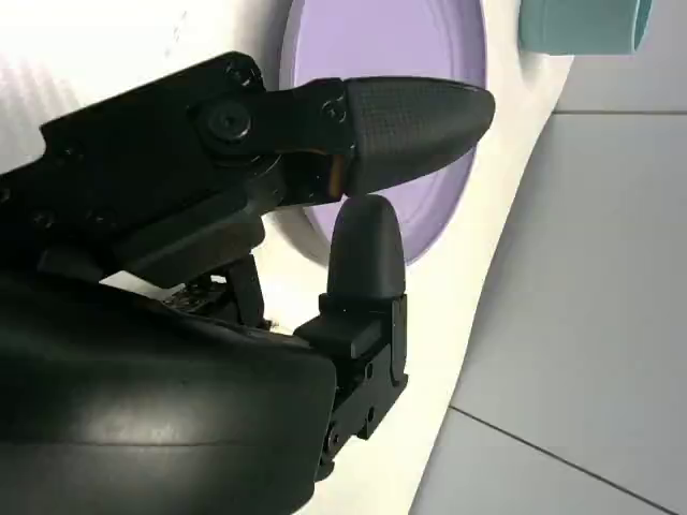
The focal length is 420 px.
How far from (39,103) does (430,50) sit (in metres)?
0.254

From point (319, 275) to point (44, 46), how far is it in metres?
0.180

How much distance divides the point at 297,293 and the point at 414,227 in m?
0.117

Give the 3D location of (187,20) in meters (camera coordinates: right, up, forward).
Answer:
(-0.066, 0.102, 0.175)

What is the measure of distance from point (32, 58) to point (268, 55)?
102 millimetres

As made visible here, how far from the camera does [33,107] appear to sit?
14.2 centimetres

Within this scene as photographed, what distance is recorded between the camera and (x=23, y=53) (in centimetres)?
13.7

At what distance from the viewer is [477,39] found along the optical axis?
32.3 centimetres

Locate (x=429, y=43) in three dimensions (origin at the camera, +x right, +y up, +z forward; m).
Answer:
(0.062, 0.159, 0.303)

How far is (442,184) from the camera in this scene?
13.78 inches

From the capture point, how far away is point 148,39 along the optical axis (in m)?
0.166

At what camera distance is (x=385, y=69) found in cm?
26.9

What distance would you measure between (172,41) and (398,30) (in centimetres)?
15.8

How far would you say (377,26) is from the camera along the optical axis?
255 millimetres

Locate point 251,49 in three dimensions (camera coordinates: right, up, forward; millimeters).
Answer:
(-44, 102, 201)

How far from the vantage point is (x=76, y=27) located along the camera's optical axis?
14.8 centimetres

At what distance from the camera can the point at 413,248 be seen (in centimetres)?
32.3
